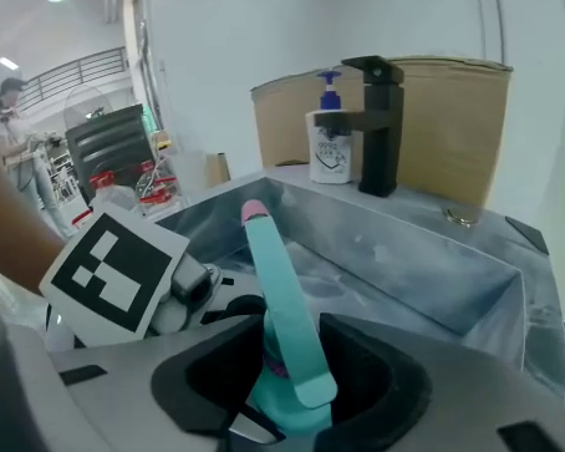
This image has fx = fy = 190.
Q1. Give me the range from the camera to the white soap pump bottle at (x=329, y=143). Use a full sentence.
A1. The camera depth at the white soap pump bottle at (x=329, y=143) is 10.4 inches.

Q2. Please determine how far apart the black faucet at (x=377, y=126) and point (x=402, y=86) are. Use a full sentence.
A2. The distance of the black faucet at (x=377, y=126) from point (x=402, y=86) is about 6.1 inches.

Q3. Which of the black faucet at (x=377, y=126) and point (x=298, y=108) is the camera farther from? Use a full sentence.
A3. Comparing how far the black faucet at (x=377, y=126) and point (x=298, y=108) are from the camera, the farther is point (x=298, y=108).

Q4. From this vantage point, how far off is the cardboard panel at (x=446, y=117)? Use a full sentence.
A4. The cardboard panel at (x=446, y=117) has a depth from the camera of 7.6 inches.

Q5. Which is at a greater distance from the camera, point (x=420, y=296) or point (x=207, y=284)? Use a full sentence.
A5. Depth comparison of point (x=420, y=296) and point (x=207, y=284): the farther is point (x=420, y=296).

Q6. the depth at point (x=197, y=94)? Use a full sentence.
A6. From the look of it, point (x=197, y=94) is 33.1 inches from the camera.

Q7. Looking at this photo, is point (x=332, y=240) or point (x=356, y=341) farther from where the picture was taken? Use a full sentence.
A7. Of point (x=332, y=240) and point (x=356, y=341), the one with the larger depth is point (x=332, y=240).

